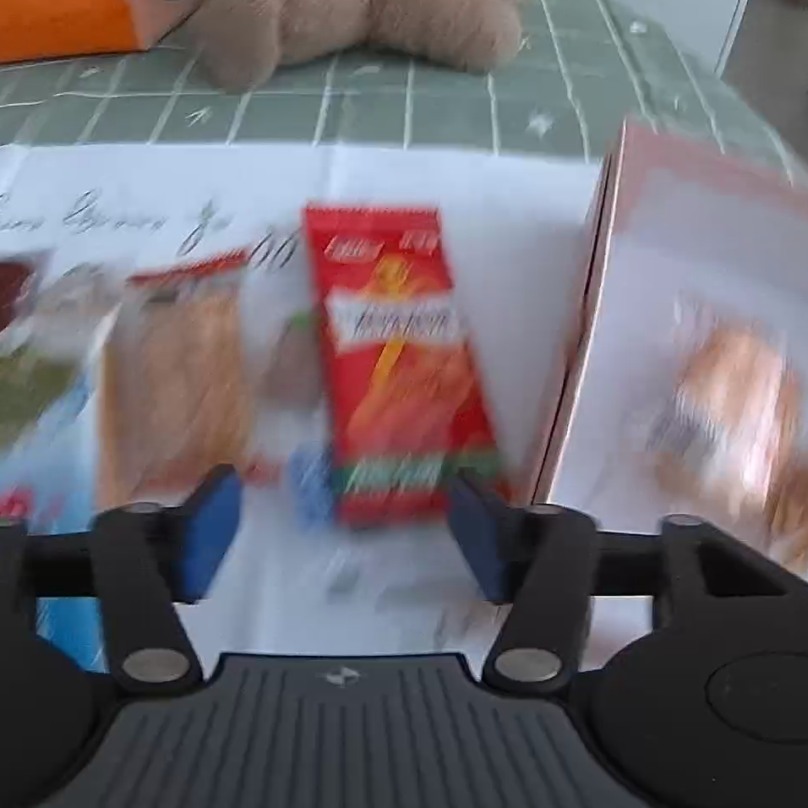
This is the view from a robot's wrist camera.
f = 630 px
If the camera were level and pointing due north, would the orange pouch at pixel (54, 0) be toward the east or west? west
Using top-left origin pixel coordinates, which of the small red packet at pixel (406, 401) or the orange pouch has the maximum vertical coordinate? the small red packet
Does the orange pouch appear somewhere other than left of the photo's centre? no
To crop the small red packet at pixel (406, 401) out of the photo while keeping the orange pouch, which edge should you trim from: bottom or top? bottom
